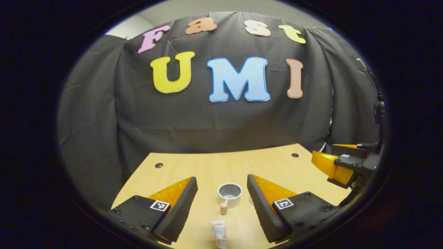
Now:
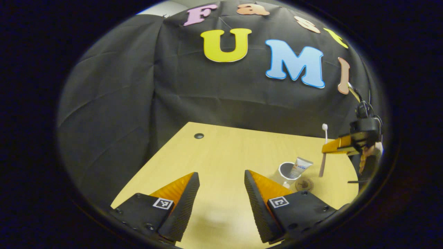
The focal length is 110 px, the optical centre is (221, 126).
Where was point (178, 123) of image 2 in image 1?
[141, 155]
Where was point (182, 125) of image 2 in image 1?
[145, 156]
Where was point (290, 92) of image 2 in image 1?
[235, 112]
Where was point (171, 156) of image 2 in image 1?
[136, 184]
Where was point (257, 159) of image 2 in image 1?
[208, 181]
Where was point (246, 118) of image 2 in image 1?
[199, 143]
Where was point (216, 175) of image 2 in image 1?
hidden
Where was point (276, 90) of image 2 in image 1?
[220, 112]
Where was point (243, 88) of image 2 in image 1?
[190, 116]
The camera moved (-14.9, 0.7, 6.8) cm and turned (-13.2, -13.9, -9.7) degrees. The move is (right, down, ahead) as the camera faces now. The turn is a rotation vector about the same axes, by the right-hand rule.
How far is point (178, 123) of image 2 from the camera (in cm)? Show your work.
In image 1: (141, 155)
Lens distortion: too large to triangulate
Depth ~ 94.5 cm
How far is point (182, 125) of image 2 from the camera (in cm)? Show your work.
In image 1: (145, 156)
Lens distortion: too large to triangulate
Depth ~ 94.0 cm
